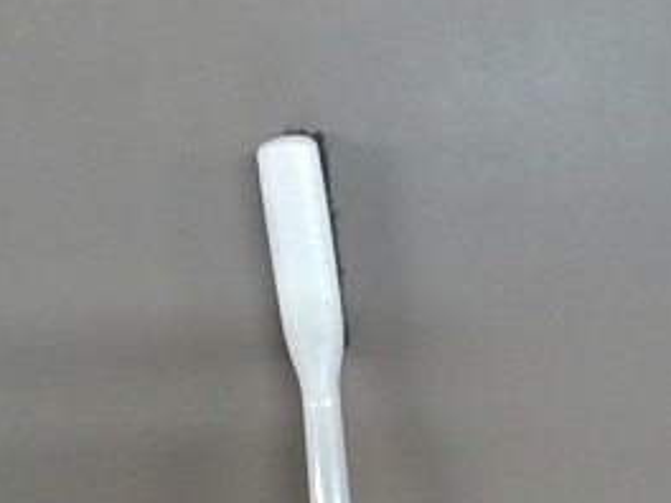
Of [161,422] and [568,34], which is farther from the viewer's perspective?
[161,422]

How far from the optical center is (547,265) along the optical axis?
2.077 ft

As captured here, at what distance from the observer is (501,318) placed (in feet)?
2.096

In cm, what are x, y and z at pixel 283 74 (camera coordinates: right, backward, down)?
(-3.3, -63.7, -11.5)

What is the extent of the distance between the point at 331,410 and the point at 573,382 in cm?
15.9

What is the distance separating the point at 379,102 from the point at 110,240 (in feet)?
0.654

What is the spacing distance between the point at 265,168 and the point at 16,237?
18.5 cm

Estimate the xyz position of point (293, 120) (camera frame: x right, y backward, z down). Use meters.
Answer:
(-0.027, -0.639, -0.085)

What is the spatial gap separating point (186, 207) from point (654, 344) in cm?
31.7

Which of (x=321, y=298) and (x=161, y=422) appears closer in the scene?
(x=321, y=298)

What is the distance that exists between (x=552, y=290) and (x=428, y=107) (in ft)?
0.470

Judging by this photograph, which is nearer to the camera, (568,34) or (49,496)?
(568,34)

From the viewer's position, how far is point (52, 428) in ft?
2.199

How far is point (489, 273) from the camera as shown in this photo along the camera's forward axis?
0.637 m

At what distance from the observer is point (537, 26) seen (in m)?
0.621

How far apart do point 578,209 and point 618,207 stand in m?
0.026

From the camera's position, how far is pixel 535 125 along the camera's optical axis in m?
0.626

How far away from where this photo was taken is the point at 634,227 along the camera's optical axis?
62.6cm

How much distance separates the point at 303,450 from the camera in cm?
65.6

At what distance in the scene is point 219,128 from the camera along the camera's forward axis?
644 mm

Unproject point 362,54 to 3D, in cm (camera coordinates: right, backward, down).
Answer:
(1.7, -63.2, -12.7)
